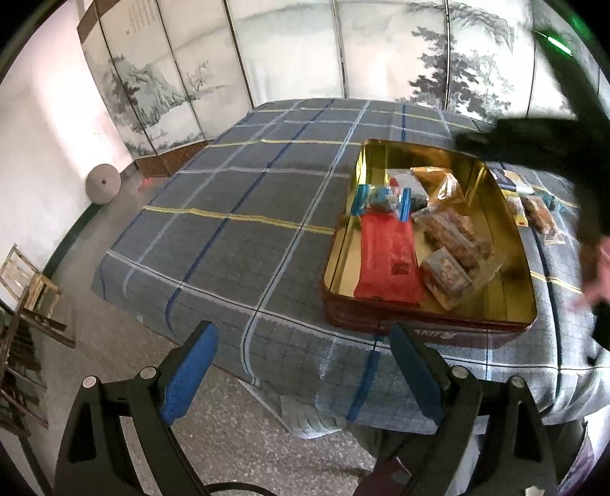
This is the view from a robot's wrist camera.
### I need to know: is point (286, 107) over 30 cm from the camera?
yes

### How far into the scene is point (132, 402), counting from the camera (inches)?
2.0 in

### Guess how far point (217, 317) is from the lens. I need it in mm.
206 mm

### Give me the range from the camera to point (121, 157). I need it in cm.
204.1 cm

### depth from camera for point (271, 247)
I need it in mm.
250 mm

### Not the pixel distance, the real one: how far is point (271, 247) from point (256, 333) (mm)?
97 mm

